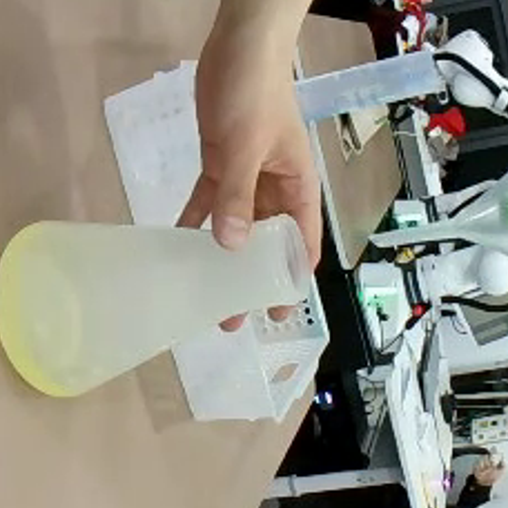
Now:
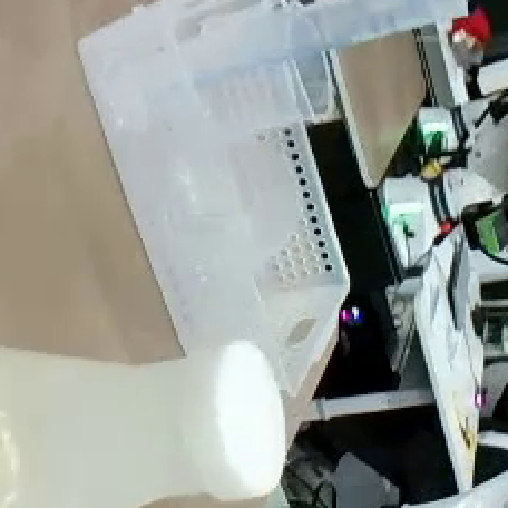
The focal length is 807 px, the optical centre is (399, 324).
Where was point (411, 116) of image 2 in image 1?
[386, 207]
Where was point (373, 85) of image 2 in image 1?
[351, 172]
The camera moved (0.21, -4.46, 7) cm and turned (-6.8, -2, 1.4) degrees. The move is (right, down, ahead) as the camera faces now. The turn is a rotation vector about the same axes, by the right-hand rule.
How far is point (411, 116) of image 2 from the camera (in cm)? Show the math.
Same point in image 1: (386, 207)
Lens distortion: small
With the camera's turn undone = (386, 207) rotated by (6.8, 2, -1.4) degrees = (410, 107)
Parallax in y = 107 − 116 = -9 px, too small to triangulate
Estimated depth ≈ 229.0 cm
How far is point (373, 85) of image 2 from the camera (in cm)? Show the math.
Same point in image 1: (351, 172)
Lens distortion: too large to triangulate
Estimated depth ≈ 188.7 cm
